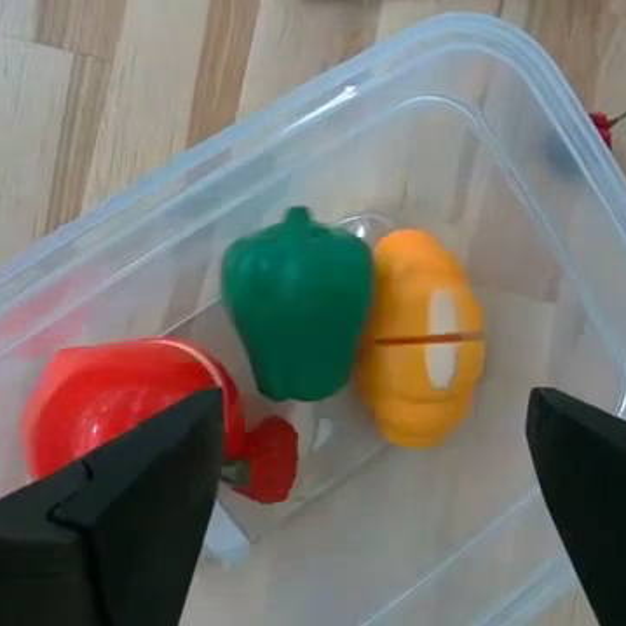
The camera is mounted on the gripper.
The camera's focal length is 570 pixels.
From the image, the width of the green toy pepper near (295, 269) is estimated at 4.2 centimetres.
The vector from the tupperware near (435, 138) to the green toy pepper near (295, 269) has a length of 9.3 centimetres.
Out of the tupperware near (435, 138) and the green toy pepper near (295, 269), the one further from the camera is the tupperware.
